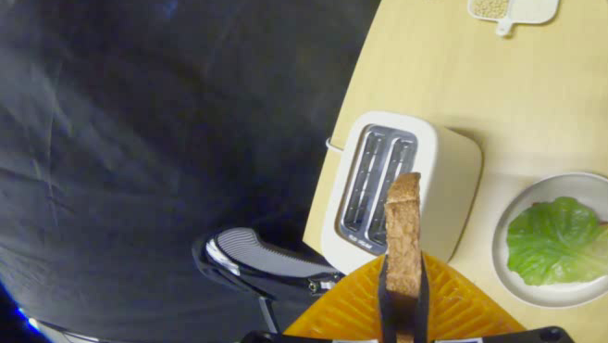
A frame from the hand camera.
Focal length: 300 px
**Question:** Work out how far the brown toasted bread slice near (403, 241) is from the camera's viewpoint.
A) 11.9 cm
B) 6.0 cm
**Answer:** A)

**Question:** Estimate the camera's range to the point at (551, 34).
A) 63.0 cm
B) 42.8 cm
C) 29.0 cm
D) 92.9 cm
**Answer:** C)

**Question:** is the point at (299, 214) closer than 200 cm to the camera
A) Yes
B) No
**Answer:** A)

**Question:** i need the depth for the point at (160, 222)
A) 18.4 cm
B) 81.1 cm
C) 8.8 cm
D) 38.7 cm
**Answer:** B)

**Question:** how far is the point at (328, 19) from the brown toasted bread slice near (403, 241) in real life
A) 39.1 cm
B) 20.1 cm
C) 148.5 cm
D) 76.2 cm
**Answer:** D)

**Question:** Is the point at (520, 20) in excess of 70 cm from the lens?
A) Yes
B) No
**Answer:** B)

